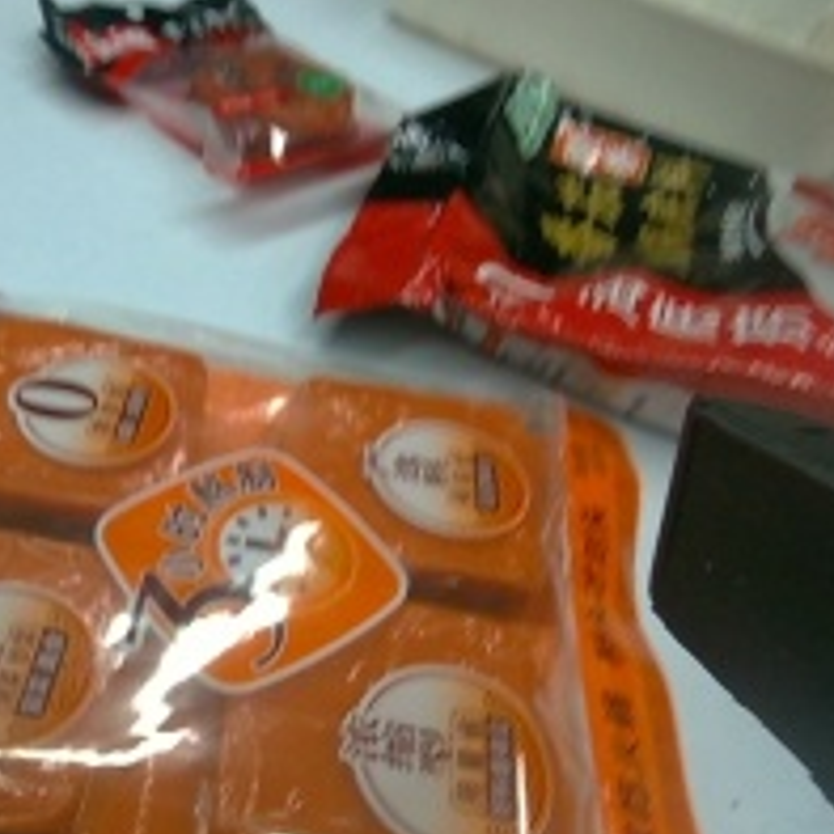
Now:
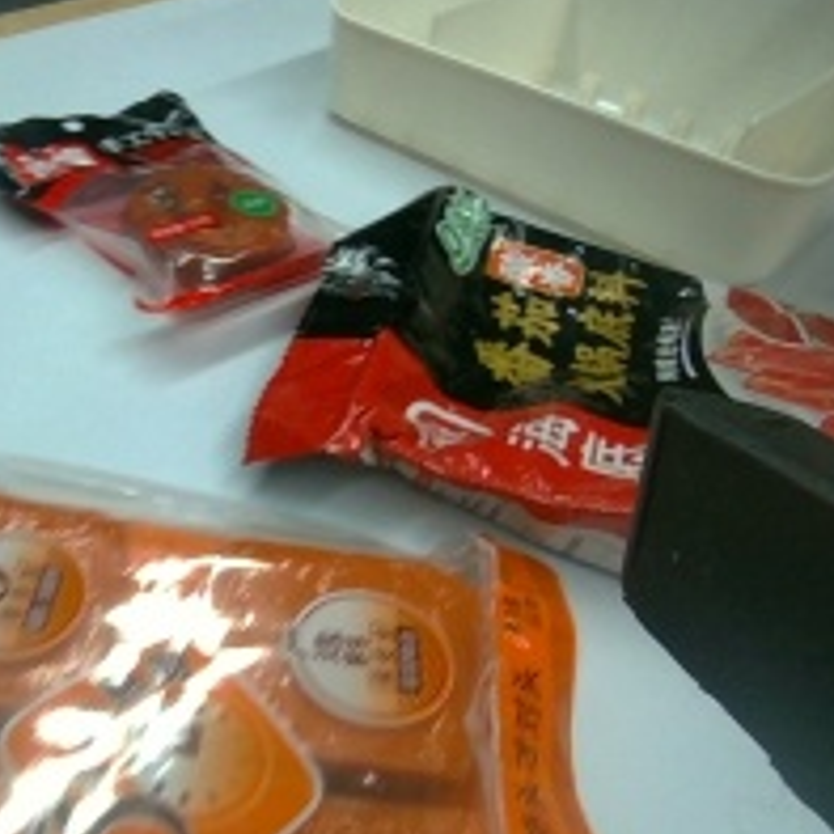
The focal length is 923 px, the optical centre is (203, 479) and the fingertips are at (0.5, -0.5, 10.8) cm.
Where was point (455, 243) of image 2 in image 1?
[523, 122]
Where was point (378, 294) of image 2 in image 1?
[446, 169]
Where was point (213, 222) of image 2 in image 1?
[281, 97]
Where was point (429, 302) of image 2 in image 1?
[497, 176]
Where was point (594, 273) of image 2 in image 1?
[661, 155]
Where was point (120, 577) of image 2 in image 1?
[203, 402]
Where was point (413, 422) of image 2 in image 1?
[483, 282]
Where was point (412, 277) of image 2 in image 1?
[480, 155]
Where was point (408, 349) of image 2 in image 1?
[477, 215]
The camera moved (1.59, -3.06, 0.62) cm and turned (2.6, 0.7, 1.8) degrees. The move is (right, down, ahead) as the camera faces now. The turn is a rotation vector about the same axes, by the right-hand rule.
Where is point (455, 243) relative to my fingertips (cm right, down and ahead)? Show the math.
In image 1: (523, 122)
Lens distortion: small
Without the rotation = (523, 122) rotated by (-2.6, -0.7, -1.8) degrees = (495, 161)
Shift in y = 161 - 243 = -82 px
Pixels from centre = 161 - 479 = -318 px
Depth = (focal length * move down - pixels from centre * move ahead) / shift = (923 * (-3.06) - (-318) * 0.62) / (-82) = (-2824.38 - (-197.16)) / (-82) = -2627.22 / (-82) = 32.0 cm
Right of the camera = (x - centre x) * depth / focal length = (455 - 203) * 32.0 / 923 = 8.7 cm
Down from the camera = (y - centre y) * depth / focal length = (243 - 479) * 32.0 / 923 = -8.2 cm
Offset = (right, down, depth) - fingertips = (8.7, -8.2, 32.0) - (0.5, -0.5, 10.8) = (8.2, -7.7, 21.2) cm
Would the fingertips close on that exact spot? no
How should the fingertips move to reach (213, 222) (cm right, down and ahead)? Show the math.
In image 1: (281, 97)
Lens distortion: small
Without the rotation = (281, 97) rotated by (-2.6, -0.7, -1.8) degrees = (257, 143)
Shift in y = 143 - 222 = -79 px
Pixels from centre = 143 - 479 = -336 px
Depth = (focal length * move down - pixels from centre * move ahead) / shift = (923 * (-3.06) - (-336) * 0.62) / (-79) = (-2824.38 - (-208.32)) / (-79) = -2616.06 / (-79) = 33.1 cm
Right of the camera = (x - centre x) * depth / focal length = (213 - 203) * 33.1 / 923 = 0.4 cm
Down from the camera = (y - centre y) * depth / focal length = (222 - 479) * 33.1 / 923 = -9.2 cm
Offset = (right, down, depth) - fingertips = (0.4, -9.2, 33.1) - (0.5, -0.5, 10.8) = (-0.1, -8.7, 22.3) cm
Would the fingertips close on that exact spot? no
